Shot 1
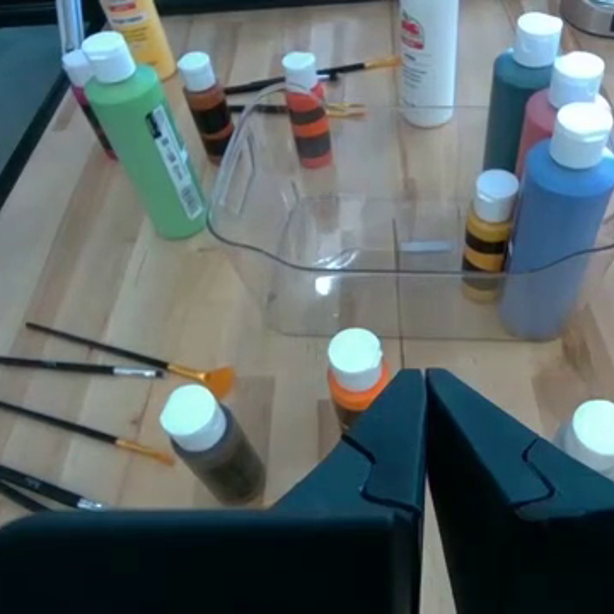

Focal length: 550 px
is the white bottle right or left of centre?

right

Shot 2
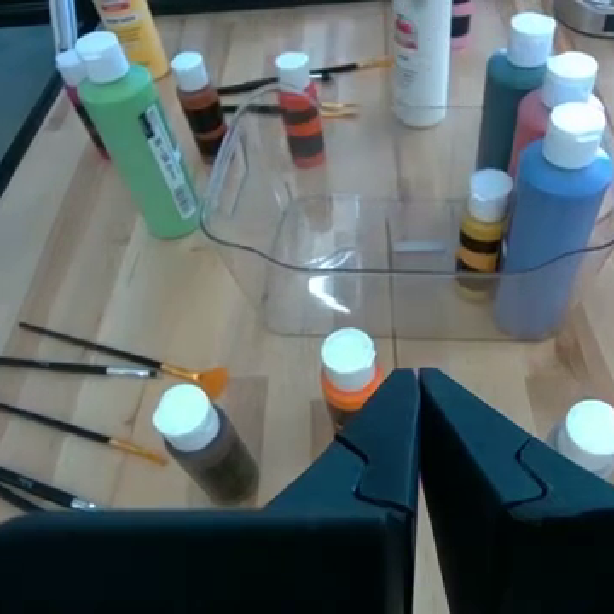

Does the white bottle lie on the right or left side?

right

